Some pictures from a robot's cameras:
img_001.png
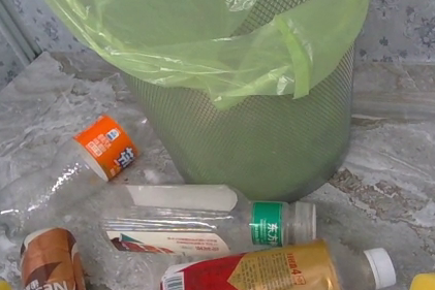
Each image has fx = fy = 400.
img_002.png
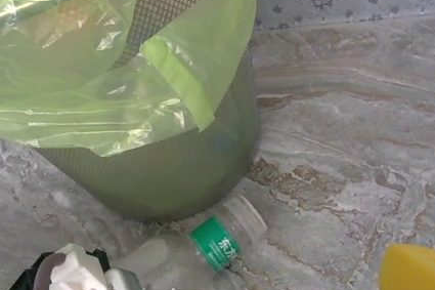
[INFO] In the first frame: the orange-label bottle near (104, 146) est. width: 57 millimeters
